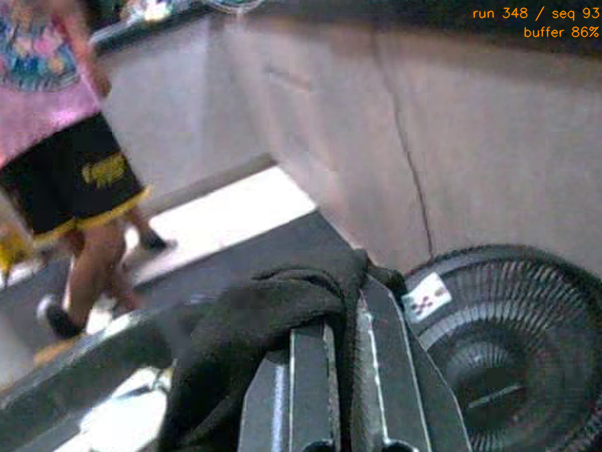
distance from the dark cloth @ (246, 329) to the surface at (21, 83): 1.174 m
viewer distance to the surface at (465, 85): 0.646 m
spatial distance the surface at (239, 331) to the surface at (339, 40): 0.966 m
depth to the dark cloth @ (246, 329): 0.086 m
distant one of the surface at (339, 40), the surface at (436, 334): The surface at (339, 40)
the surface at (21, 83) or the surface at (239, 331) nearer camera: The surface at (239, 331)
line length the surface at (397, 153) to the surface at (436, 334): 0.492 m
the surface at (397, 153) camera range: 0.948 m
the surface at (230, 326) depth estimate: 0.088 m
